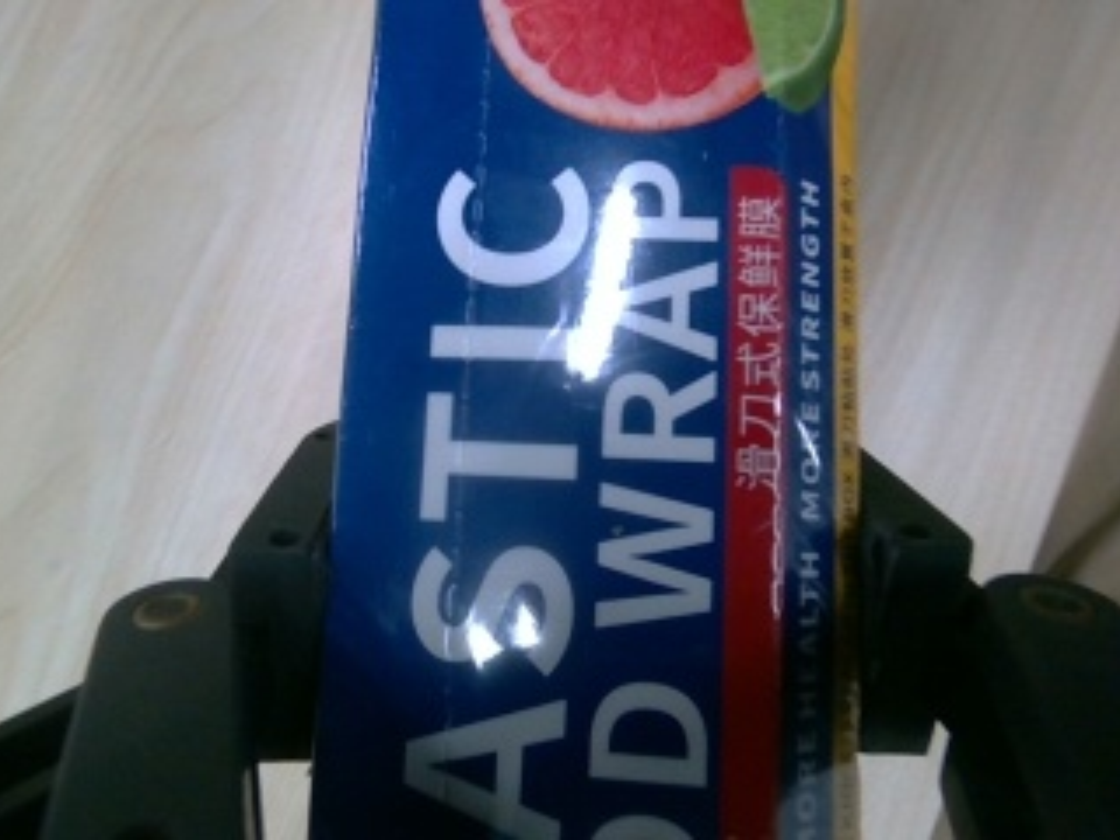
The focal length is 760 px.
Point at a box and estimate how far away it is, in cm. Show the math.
Location: (593, 474)
Endpoints: (341, 420), (852, 420)
Apparent size = 852 − 341 = 511 px
Real size ≈ 4.3 cm
Depth = focal length × real size / apparent size = 760 × 4.3 / 511 = 6.4 cm
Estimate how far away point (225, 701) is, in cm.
5.6
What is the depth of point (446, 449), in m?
0.06
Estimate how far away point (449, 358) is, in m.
0.06
